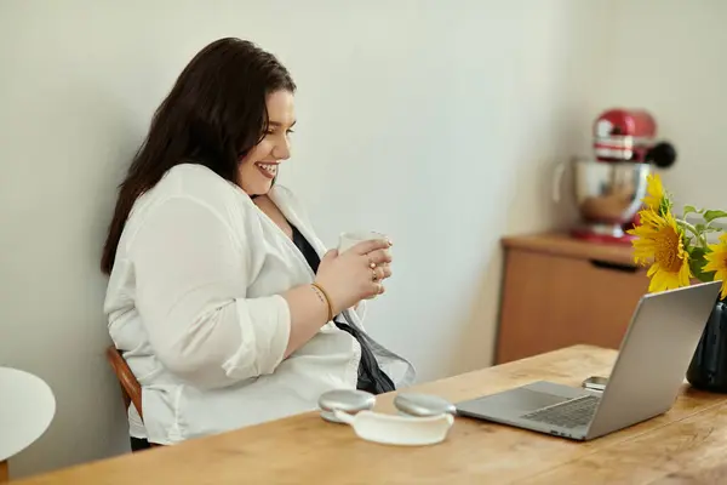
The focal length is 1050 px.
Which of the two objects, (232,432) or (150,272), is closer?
(232,432)

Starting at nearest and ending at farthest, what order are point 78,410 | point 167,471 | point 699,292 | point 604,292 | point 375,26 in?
point 167,471, point 699,292, point 78,410, point 375,26, point 604,292

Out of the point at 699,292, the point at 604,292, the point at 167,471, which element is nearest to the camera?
the point at 167,471

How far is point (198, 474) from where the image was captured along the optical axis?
1242mm

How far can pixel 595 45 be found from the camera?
355cm

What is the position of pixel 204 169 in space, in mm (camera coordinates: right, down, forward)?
(-290, -133, 1909)

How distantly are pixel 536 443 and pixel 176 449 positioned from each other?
0.50 meters

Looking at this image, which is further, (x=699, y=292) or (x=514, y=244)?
(x=514, y=244)

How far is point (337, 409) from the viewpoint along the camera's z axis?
148 centimetres

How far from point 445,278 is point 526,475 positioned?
68.1 inches

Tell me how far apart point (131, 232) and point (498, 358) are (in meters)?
1.77

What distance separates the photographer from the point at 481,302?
3270mm

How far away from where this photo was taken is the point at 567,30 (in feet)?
11.1

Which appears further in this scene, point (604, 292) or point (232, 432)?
point (604, 292)

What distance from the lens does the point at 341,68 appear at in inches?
101

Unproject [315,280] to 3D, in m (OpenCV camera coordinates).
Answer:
(-0.09, 0.07, 1.91)

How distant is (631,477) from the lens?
1.36m

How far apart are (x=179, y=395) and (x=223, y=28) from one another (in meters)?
0.82

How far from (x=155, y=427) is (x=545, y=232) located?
1.89m

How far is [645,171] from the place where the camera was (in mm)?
3268

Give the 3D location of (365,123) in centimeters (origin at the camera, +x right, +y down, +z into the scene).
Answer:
(0, -30, 267)

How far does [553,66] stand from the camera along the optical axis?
335 centimetres

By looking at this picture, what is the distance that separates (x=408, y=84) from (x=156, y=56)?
86 centimetres
